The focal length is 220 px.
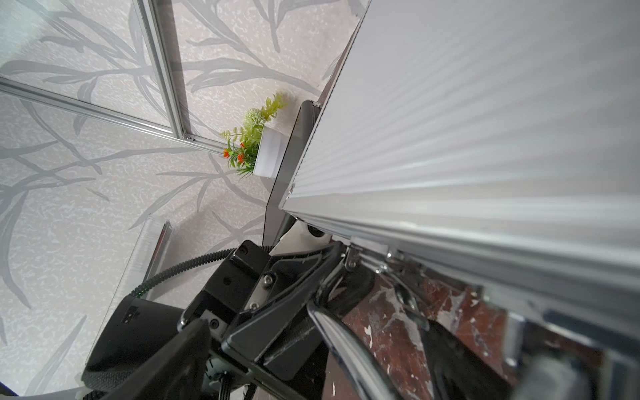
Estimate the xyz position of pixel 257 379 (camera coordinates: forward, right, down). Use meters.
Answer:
(0.142, -0.035, 0.105)

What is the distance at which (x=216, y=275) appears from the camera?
15.8cm

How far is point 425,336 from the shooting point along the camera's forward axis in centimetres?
9.1

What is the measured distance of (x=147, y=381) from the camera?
63mm

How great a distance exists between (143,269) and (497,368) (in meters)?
0.74

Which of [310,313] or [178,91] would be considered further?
[178,91]

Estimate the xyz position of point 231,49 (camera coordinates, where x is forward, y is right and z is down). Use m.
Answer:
(0.523, -0.188, -0.330)

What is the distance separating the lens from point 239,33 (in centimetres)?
49.0

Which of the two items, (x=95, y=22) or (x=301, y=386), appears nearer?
(x=301, y=386)

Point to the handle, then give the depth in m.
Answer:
(334, 333), 0.095 m

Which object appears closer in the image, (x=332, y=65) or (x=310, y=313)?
(x=310, y=313)

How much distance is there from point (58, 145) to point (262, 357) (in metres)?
0.99

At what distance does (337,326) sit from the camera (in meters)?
0.10

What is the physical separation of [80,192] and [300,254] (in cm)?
89.1

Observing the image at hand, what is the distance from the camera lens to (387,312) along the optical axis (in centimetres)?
19.1

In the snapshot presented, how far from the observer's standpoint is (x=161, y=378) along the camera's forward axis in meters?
0.07

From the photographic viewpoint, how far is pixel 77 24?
0.51m

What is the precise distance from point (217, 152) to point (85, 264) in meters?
0.51
